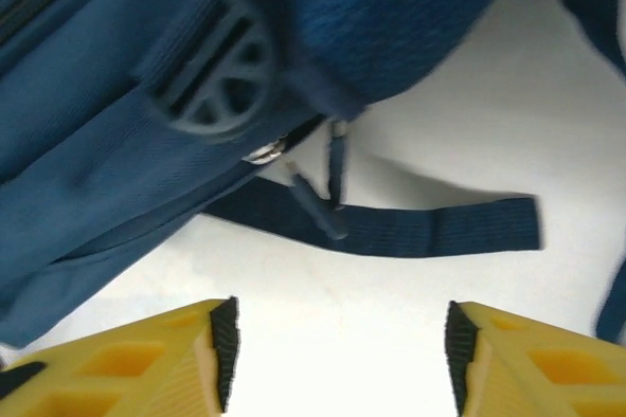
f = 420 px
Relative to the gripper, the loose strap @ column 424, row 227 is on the right.
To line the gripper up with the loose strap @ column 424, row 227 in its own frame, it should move 4.3 cm right and 5.1 cm down.
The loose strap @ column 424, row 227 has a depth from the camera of 21.7 cm.
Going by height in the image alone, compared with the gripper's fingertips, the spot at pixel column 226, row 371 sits lower.
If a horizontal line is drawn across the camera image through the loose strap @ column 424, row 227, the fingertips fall below it.
